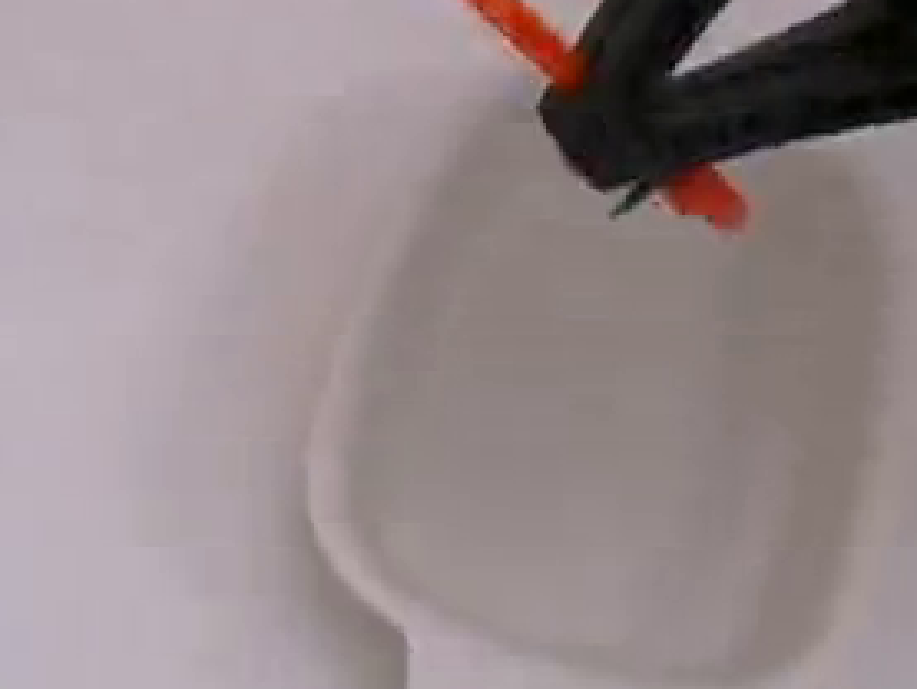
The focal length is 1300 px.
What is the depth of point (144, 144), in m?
0.401
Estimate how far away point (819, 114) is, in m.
0.211
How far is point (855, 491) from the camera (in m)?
0.342
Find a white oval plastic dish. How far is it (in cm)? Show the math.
Position in the image: (587, 475)
Edge pixels: (317, 418), (879, 508)
Apparent size = √((879 − 317)² + (508 − 418)²) = 569 px
True size ≈ 14.5 cm
Depth = focal length × true size / apparent size = 1300 × 14.5 / 569 = 33.1 cm
